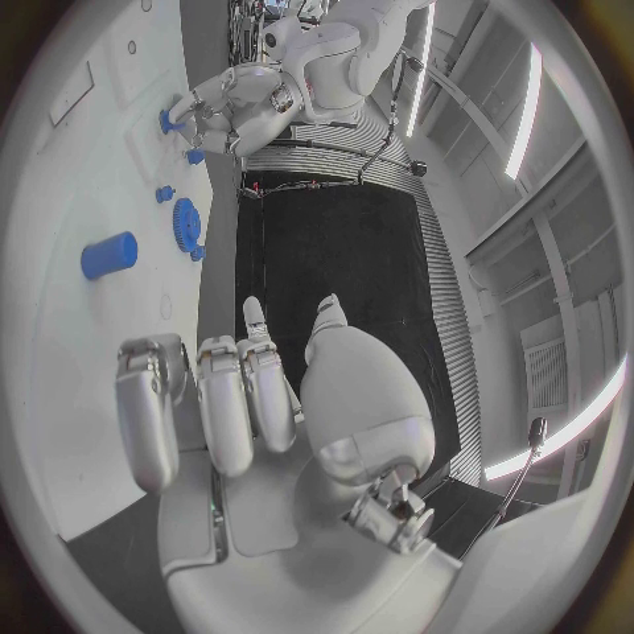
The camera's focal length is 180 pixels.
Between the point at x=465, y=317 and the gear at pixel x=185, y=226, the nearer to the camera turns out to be the gear at pixel x=185, y=226.
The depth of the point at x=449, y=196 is 1.644 m.
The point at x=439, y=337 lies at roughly 1.117 m from the camera.
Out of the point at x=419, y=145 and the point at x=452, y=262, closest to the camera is the point at x=452, y=262.
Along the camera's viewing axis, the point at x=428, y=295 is 1.144 m out.
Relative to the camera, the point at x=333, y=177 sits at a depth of 1.003 m.
